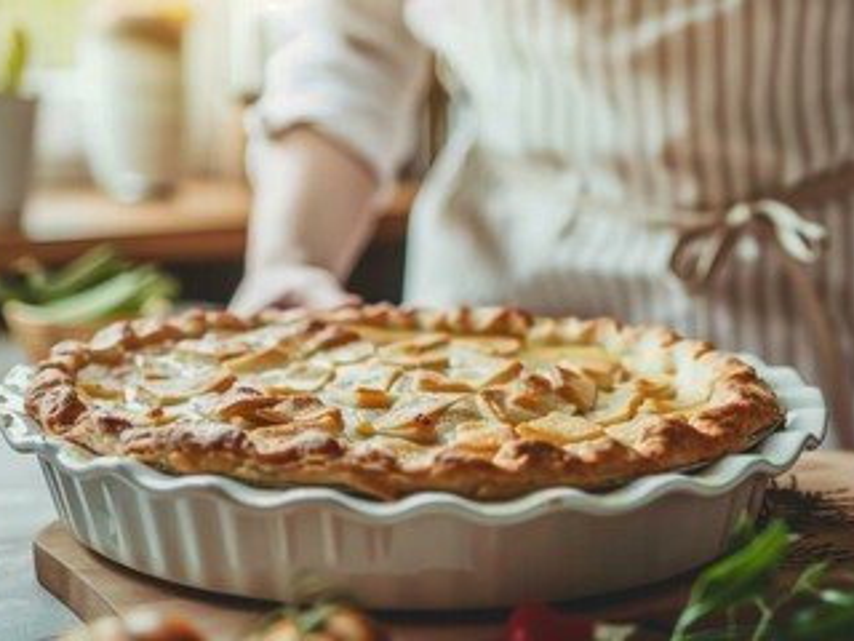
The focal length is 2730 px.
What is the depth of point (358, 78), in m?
1.432
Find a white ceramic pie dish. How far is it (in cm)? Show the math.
Position in the image: (412, 524)
Edge pixels: (60, 516), (748, 516)
Size in pixels = 748 − 60 = 688 px
Physical size ≈ 24.2 cm
Depth = focal length × physical size / size in pixels = 2730 × 24.2 / 688 = 96.0 cm
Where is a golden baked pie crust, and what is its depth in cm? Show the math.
Position in the image: (401, 401)
Edge pixels: (28, 391), (780, 412)
Size in pixels = √((780 − 28)² + (412 − 391)²) = 752 px
Physical size ≈ 28.9 cm
Depth = focal length × physical size / size in pixels = 2730 × 28.9 / 752 = 104.9 cm
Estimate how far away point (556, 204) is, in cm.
138.2
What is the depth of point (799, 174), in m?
1.333
